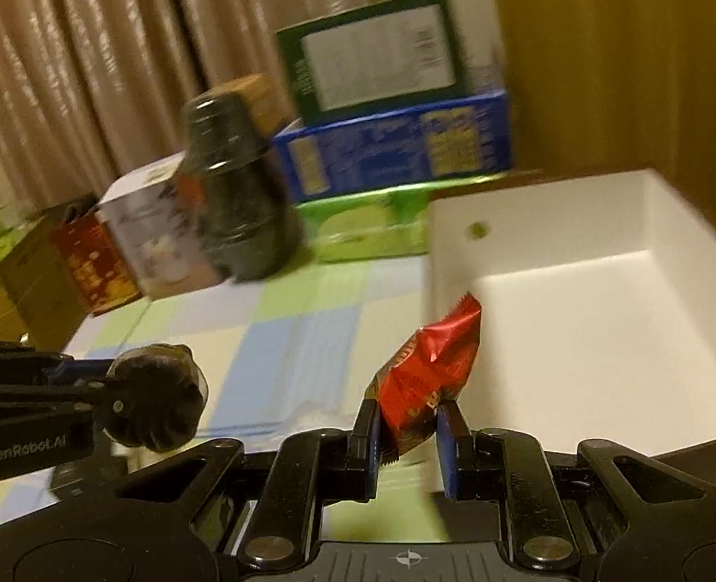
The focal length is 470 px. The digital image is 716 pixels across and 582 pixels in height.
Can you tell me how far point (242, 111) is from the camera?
544 millimetres

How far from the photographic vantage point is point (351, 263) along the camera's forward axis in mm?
630

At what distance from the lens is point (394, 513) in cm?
32.6

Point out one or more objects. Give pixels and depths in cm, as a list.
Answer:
- red snack packet [432,373]: 13.2 cm
- box [619,303]: 42.6 cm

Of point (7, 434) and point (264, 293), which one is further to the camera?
point (264, 293)

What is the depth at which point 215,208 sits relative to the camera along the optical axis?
23.72 inches

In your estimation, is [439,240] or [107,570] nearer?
[107,570]

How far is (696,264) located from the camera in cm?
34.7

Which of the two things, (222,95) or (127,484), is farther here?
(222,95)

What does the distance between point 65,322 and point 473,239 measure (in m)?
1.287

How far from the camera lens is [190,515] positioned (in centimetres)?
6.4

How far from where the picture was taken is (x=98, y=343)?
0.650 m

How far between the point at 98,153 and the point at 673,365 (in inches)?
69.45

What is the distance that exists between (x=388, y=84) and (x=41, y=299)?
120.0cm

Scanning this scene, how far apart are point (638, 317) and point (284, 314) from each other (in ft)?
1.312

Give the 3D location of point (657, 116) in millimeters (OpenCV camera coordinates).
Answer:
(498, -301, 651)

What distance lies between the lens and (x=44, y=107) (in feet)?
4.772

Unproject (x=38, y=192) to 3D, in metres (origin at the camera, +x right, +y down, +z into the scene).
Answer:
(-1.369, -0.418, 1.666)
